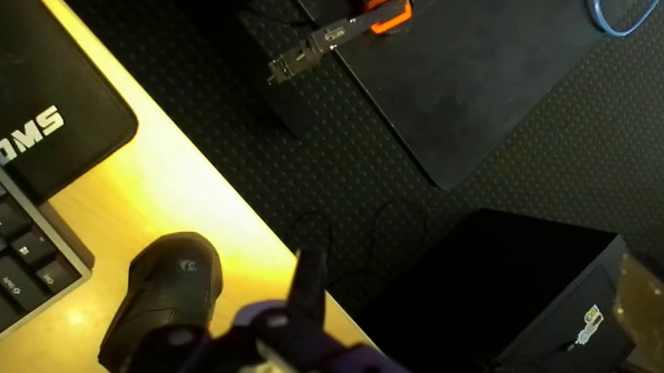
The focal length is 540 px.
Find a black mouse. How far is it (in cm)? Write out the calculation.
Location: (176, 283)
Opposite edges: (126, 294), (206, 324)
Size in the image = √((206 - 126)² + (324 - 294)²) = 85 px
Actual size ≈ 6.0 cm
Depth = focal length · actual size / size in the image = 540 · 6.0 / 85 = 38.1 cm
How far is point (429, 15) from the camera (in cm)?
48.4
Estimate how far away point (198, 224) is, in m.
0.424
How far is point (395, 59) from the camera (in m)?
0.472
